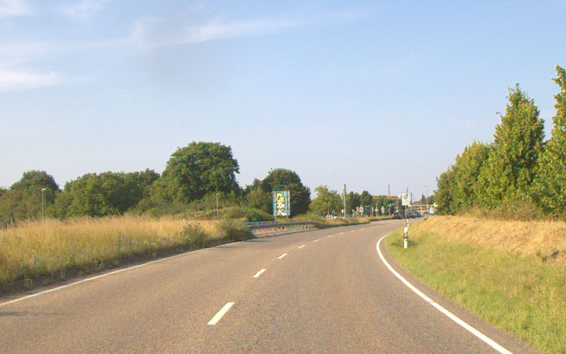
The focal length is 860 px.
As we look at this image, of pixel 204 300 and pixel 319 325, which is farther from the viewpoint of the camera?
pixel 204 300

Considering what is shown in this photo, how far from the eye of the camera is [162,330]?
11.1 m

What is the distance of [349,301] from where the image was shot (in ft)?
49.6

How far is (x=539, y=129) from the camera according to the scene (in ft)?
127

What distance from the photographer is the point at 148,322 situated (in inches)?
475

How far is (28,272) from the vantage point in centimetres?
1790

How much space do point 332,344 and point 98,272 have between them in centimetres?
1281

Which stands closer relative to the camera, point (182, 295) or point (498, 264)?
point (182, 295)

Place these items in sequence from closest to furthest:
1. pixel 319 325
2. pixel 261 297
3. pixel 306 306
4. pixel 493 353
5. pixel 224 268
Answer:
pixel 493 353, pixel 319 325, pixel 306 306, pixel 261 297, pixel 224 268

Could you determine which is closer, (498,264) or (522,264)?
(522,264)

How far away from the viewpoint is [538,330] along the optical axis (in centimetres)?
1052

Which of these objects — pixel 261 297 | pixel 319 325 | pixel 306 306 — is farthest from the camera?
pixel 261 297

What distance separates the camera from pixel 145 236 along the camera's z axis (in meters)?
30.9

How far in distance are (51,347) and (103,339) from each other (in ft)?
2.15

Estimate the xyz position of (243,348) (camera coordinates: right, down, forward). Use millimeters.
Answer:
(-442, 1856, 9723)

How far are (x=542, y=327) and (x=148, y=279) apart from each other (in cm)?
1072

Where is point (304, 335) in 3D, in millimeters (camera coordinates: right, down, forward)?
(272, 1912, 10874)

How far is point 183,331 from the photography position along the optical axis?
11.0 m

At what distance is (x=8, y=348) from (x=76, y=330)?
1.64m

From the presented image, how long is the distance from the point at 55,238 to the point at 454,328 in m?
14.0

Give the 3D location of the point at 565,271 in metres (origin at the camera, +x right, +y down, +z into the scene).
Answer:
(4.84, 1.54, 14.52)

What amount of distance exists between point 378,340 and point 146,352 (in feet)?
9.40

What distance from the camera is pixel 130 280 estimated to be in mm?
19330
